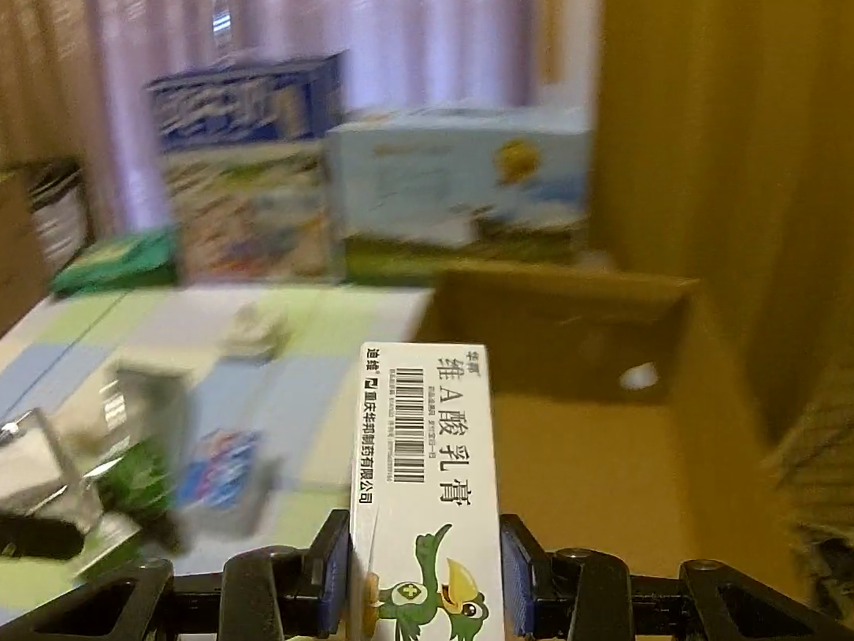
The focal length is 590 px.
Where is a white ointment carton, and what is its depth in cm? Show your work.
Pixel: (430, 495)
Endpoints: (350, 516), (499, 516)
Span in pixels = 499 - 350 = 149 px
True span ≈ 3.4 cm
Depth = focal length * true span / span in pixels = 590 * 3.4 / 149 = 13.5 cm
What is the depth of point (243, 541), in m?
0.415
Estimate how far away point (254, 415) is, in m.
0.532
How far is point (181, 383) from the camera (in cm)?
54.7
